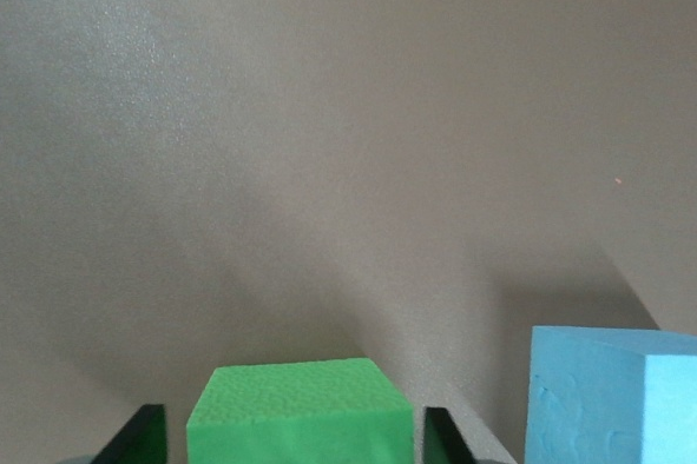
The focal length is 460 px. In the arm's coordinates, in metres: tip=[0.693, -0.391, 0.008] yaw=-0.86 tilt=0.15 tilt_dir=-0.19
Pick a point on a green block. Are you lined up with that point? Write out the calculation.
Green block: pixel (298, 451)
Spot straight below the gripper: (294, 434)
Gap right in the image ≈ -0.001 m
Gap up in the image ≈ 0.014 m, after correcting for the viewing angle (in raw pixels, the point is below the landing spot)
Image right, in the arm's axes = (cos(yaw), sin(yaw)) = (cos(-0.86), sin(-0.86)) = (0.652, -0.758)
Image up, in the arm's axes = (-sin(yaw), cos(yaw)) = (0.758, 0.652)
Move = gap right × image right + gap up × image up = -0.001 × (0.652, -0.758) + 0.014 × (0.758, 0.652) = (0.010, 0.010) m
Target = tip + move = (0.693, -0.391) + (0.010, 0.010) = (0.703, -0.381) m
Distance to move = √(0.010² + 0.010²) = 0.014 m
Lined up (within 0.02 m)? 0.014 < 0.02, so yes
